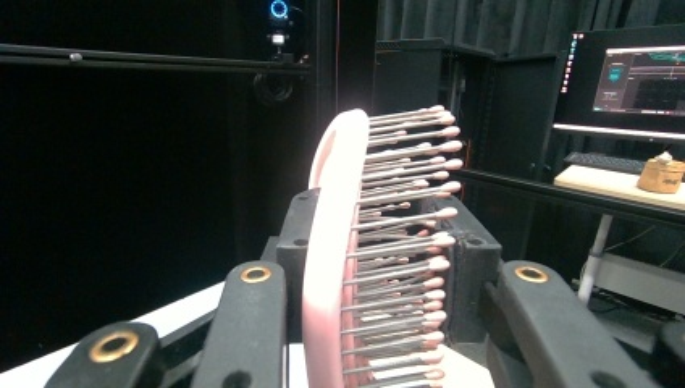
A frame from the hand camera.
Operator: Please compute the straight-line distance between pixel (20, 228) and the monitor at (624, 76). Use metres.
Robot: roughly 1.874 m
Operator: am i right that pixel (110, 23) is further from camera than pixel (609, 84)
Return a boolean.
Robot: false
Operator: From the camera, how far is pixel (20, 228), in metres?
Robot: roughly 0.912 m
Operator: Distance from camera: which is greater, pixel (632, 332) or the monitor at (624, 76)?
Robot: pixel (632, 332)
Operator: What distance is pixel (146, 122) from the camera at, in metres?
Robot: roughly 1.065 m
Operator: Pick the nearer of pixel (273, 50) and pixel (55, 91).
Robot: pixel (55, 91)
